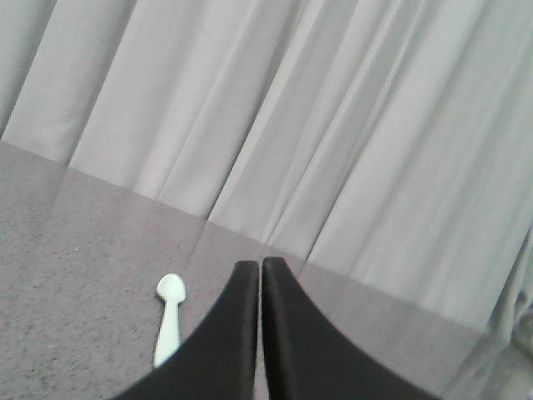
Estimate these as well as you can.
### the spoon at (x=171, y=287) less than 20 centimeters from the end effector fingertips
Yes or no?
no

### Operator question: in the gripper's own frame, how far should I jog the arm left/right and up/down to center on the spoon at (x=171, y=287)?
9.4 centimeters to the left, 21.4 centimeters down

